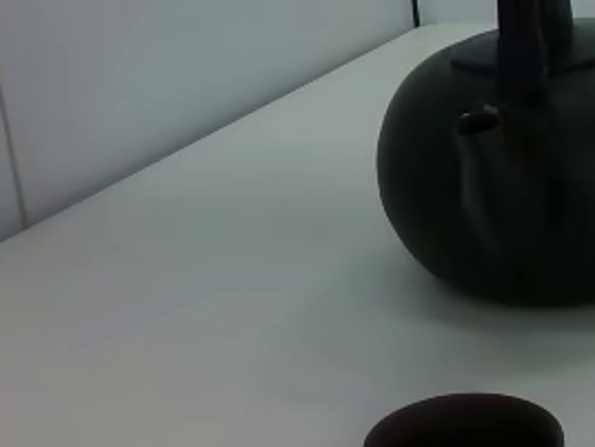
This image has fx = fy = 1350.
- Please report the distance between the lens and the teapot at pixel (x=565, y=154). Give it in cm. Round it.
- approximately 44 cm
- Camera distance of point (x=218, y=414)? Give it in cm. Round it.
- approximately 45 cm
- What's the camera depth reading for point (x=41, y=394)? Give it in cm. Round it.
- approximately 48 cm
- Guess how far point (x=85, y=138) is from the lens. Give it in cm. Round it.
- approximately 70 cm
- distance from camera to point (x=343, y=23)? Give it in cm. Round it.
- approximately 89 cm
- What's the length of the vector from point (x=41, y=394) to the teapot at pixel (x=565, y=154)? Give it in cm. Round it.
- approximately 20 cm
